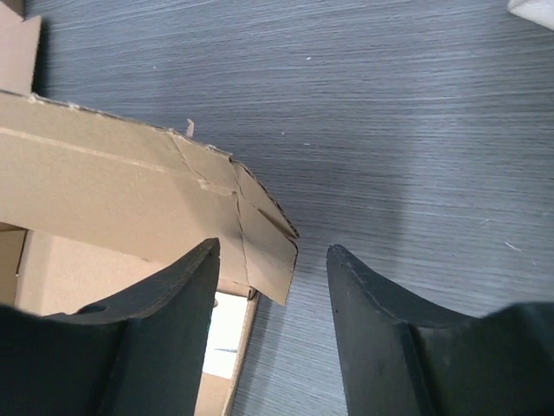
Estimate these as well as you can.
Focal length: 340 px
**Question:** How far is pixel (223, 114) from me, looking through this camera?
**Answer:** Its depth is about 0.281 m.

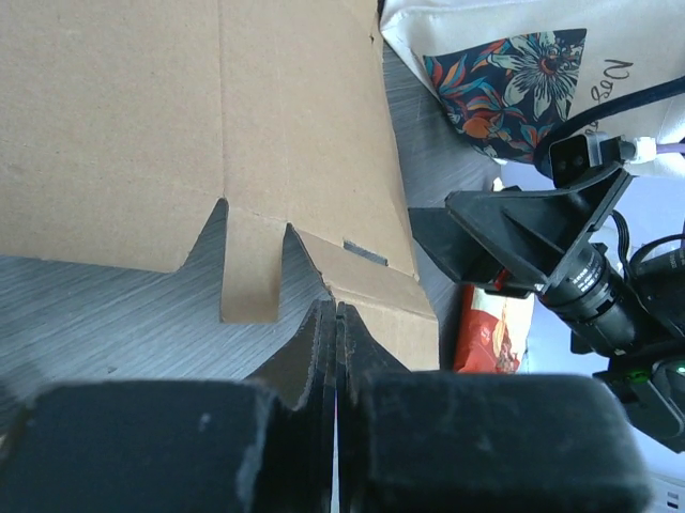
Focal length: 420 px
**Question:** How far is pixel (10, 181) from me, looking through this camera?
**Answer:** Its depth is about 0.116 m.

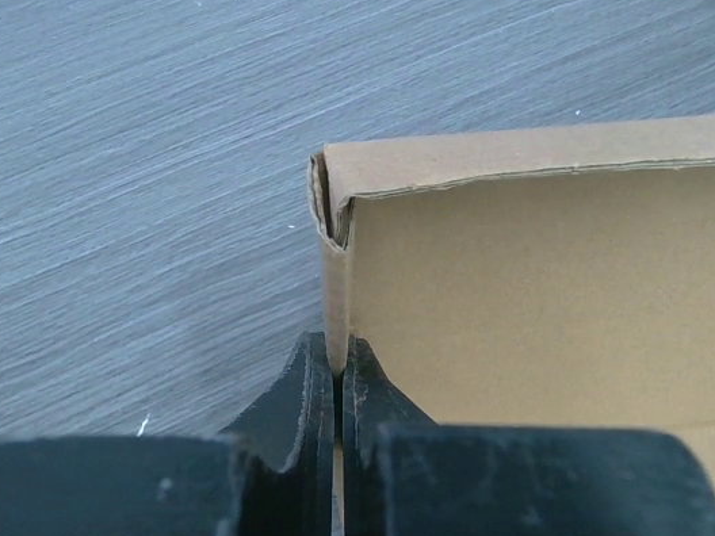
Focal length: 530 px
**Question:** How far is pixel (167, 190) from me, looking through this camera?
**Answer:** Its depth is about 0.253 m.

